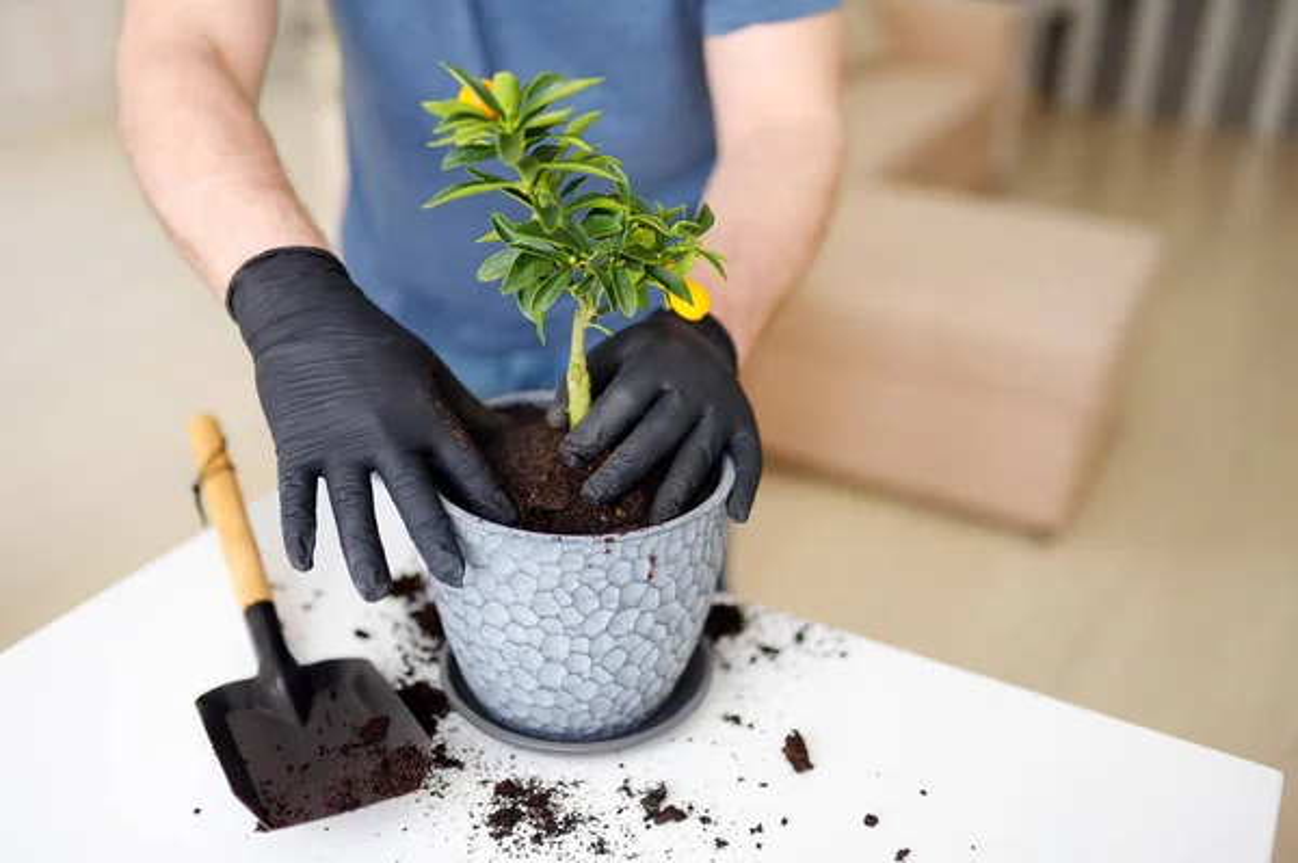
(1) would the garden trowel at pixel (288, 701) be more than 60 mm across
Reply YES or NO.
Solution: YES
(2) Width across the gray ceramic pot at pixel (580, 617), please.
Solution: roughly 152 mm
(3) what depth is the garden trowel at pixel (288, 701) at
Solution: It's about 1043 mm away.
(4) How far away from the viewer does the pot saucer at pixel (574, 747) sit?
Solution: About 1016 mm.
(5) Determine the physical width of the black latex glove at pixel (358, 416).
Solution: 103 mm wide.
(6) What's the real length of the pot saucer at pixel (574, 747), longest dimension?
Solution: I'd guess 142 mm.
